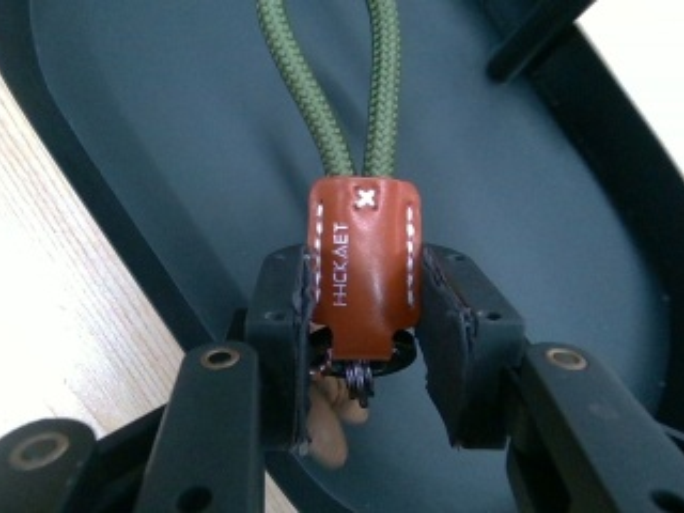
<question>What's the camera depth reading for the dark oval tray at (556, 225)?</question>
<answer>It's 17.1 centimeters away.</answer>
